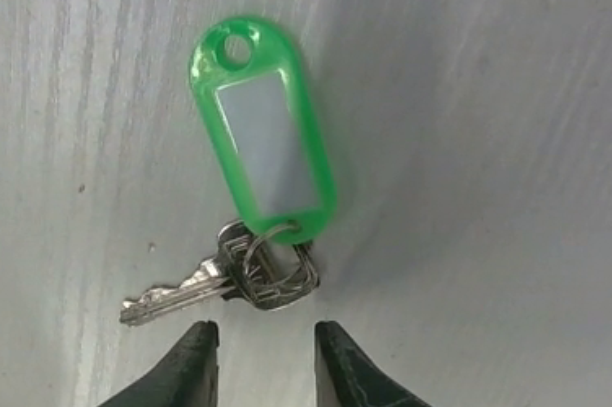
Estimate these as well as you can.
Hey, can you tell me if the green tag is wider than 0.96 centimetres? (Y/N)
Y
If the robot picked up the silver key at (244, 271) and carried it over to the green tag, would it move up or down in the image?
up
